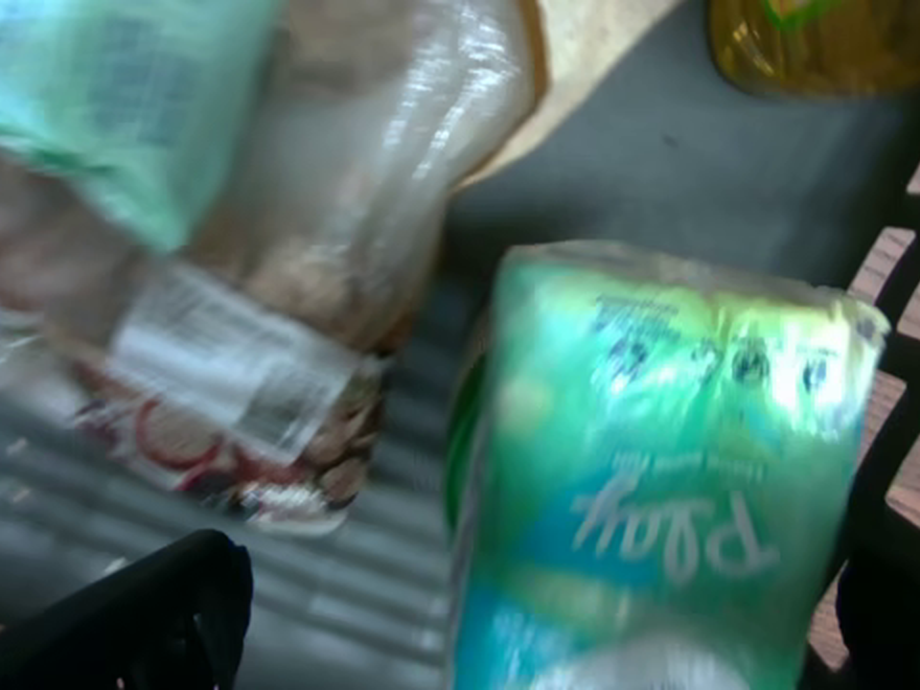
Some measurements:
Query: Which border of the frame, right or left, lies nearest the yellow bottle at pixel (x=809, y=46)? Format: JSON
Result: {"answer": "right"}
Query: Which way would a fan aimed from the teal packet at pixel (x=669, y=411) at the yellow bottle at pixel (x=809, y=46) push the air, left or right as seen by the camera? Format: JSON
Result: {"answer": "right"}
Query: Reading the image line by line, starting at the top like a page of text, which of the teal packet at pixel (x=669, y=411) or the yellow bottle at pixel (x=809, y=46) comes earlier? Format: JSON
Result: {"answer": "the yellow bottle"}
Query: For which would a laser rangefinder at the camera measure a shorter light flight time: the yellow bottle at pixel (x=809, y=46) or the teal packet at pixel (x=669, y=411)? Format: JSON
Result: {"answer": "the teal packet"}
